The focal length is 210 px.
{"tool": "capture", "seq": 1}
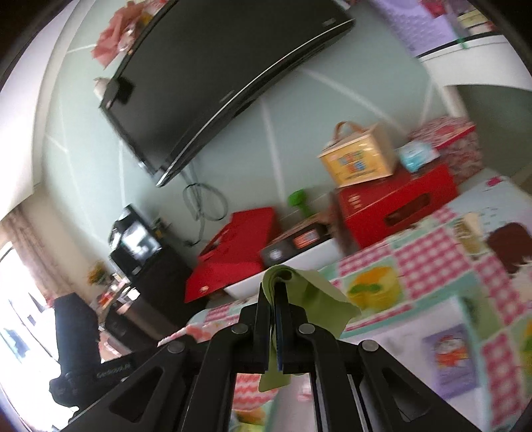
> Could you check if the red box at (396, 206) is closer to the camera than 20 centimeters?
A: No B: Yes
A: No
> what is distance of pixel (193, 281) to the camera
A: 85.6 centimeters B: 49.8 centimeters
A: 85.6 centimeters
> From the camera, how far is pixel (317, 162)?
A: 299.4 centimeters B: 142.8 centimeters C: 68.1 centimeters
C: 68.1 centimeters
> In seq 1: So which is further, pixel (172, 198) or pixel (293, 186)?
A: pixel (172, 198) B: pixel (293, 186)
A: pixel (172, 198)
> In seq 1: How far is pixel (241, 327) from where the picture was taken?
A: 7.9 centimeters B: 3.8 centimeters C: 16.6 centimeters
A: 7.9 centimeters
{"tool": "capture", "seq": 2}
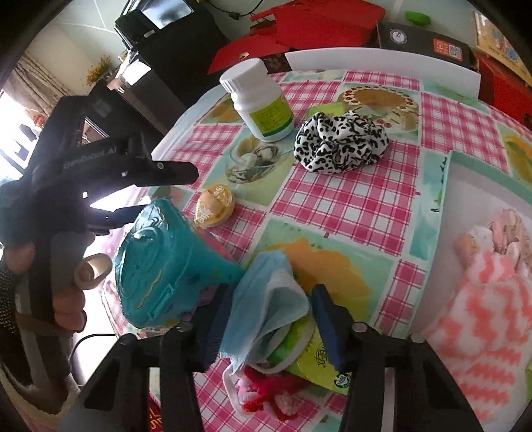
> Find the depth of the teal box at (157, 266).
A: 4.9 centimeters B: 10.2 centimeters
B: 10.2 centimeters
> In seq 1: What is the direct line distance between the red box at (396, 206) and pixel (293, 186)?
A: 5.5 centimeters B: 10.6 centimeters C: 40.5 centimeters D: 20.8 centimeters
C: 40.5 centimeters
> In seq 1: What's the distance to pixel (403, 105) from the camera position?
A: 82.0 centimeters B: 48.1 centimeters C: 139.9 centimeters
B: 48.1 centimeters
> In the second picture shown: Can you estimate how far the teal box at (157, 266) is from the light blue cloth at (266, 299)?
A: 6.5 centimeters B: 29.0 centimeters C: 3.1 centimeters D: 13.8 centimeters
A: 6.5 centimeters
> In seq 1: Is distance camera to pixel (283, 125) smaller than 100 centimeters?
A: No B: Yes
B: Yes
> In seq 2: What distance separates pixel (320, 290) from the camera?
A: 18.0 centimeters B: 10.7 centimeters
B: 10.7 centimeters
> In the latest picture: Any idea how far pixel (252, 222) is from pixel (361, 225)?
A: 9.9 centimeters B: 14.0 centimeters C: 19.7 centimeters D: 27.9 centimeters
A: 9.9 centimeters
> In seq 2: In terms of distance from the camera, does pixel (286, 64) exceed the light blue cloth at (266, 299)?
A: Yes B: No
A: Yes
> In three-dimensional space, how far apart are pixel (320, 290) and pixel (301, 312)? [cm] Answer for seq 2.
1.8 centimeters
